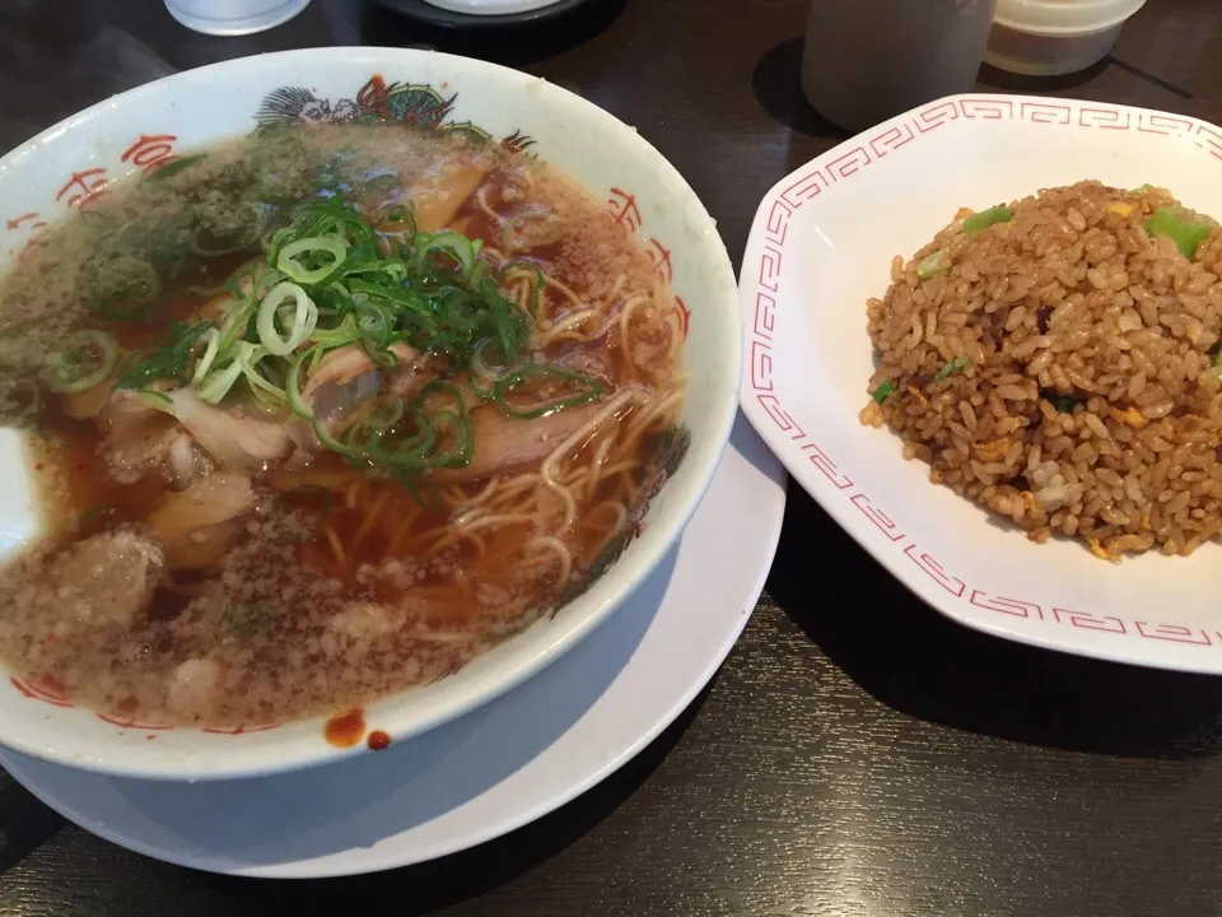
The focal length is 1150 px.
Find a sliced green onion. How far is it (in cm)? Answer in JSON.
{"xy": [550, 405], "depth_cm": 31.7}
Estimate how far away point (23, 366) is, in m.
0.32
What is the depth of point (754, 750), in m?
0.30
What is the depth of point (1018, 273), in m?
0.36
